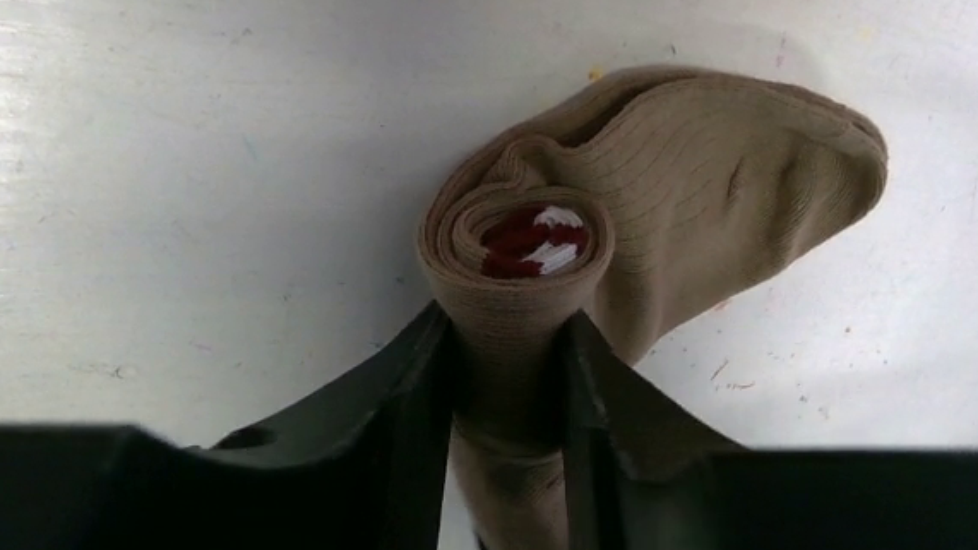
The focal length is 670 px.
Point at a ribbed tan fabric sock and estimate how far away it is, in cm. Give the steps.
Position in the image: (699, 177)
Opposite edges: (454, 464), (747, 79)
Apparent size = sqrt((747 - 454)^2 + (464 - 79)^2) = 484 px
Actual size: about 10.9 cm
Distance from the camera = focal length * actual size / apparent size = 670 * 10.9 / 484 = 15.1 cm
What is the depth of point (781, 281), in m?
0.22
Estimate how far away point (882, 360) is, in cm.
27.5
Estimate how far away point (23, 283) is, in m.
0.12
